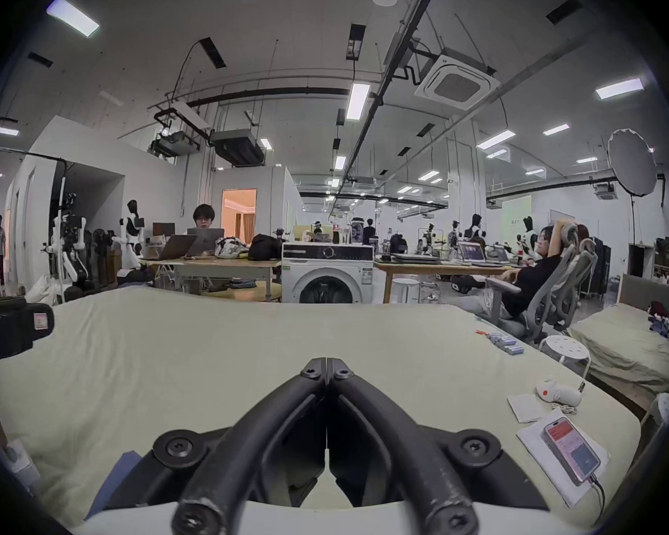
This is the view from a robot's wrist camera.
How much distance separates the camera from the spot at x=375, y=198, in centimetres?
The spot at x=375, y=198 sits about 799.3cm away.
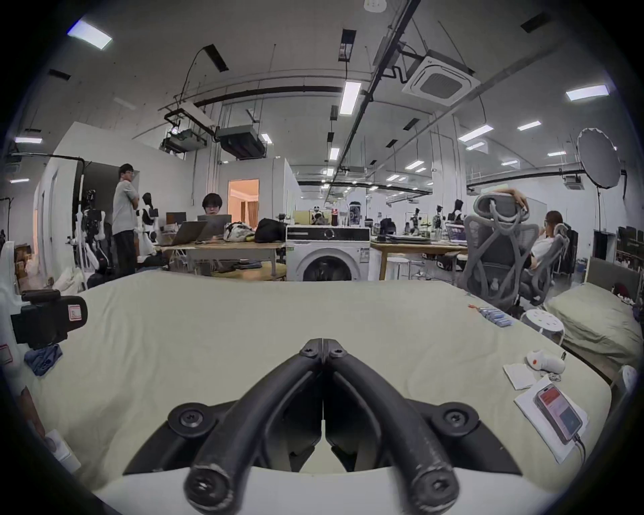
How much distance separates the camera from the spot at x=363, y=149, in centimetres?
The spot at x=363, y=149 sits about 778.2cm away.
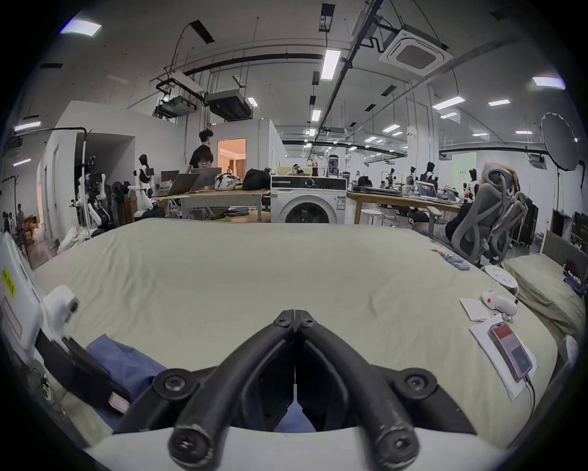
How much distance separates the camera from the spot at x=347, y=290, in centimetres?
The spot at x=347, y=290 sits about 37.7cm away.
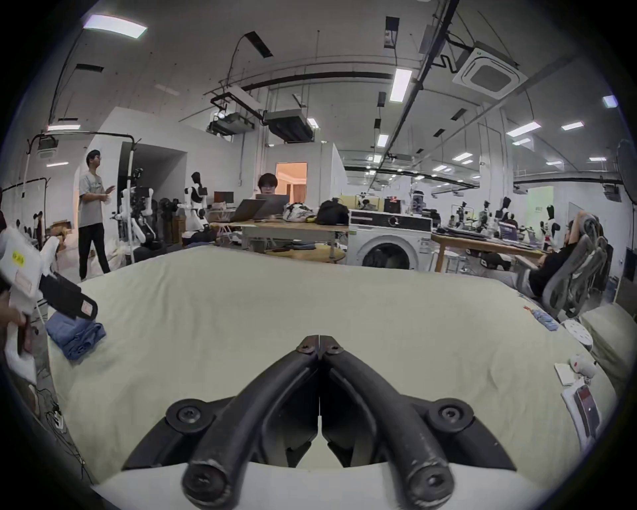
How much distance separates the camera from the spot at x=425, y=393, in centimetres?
The spot at x=425, y=393 sits about 22.8cm away.
